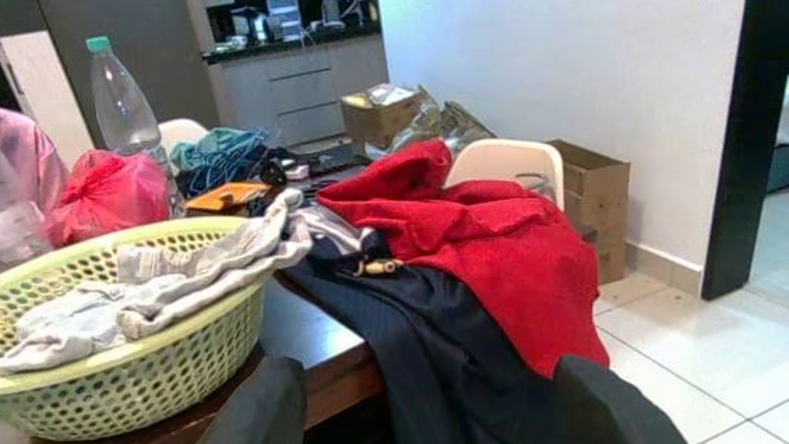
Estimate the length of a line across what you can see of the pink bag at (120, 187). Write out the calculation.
Actual size ≈ 13.8 cm
Opposite edges: (59, 203), (165, 176)
Size in the image = √((165 − 59)² + (203 − 176)²) = 109 px
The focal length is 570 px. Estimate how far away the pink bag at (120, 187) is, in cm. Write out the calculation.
Distance from the camera = focal length × actual size ÷ size in the image = 570 × 13.8 ÷ 109 = 72.2 cm
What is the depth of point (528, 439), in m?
0.613
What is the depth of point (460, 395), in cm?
53.3
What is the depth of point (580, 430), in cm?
9.1
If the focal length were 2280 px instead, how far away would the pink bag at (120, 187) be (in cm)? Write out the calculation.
Distance from the camera = focal length × actual size ÷ size in the image = 2280 × 13.8 ÷ 109 = 288.7 cm
